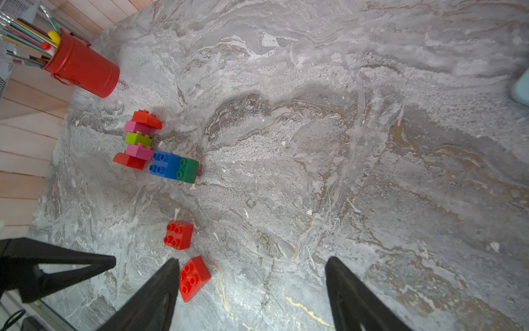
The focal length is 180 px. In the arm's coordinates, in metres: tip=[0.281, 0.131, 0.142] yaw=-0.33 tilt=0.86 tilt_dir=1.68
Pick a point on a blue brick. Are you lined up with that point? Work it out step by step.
Blue brick: at (164, 167)
Spot straight below the gripper: (306, 243)
Error right in the picture ≈ -0.171 m
Error up in the picture ≈ 0.088 m
Picture right, in the arm's axes = (cos(yaw), sin(yaw)) = (cos(-0.33), sin(-0.33)) = (0.946, -0.324)
Picture up, in the arm's axes = (-sin(yaw), cos(yaw)) = (0.324, 0.946)
Move = error right * picture right + error up * picture up = -0.171 * (0.946, -0.324) + 0.088 * (0.324, 0.946) = (-0.133, 0.139) m
Goal = tip + move = (0.281, 0.131) + (-0.133, 0.139) = (0.148, 0.270) m
Length of the move = sqrt((-0.133)^2 + 0.139^2) = 0.192 m
Lined up (within 0.02 m)? 0.192 >= 0.02, so no
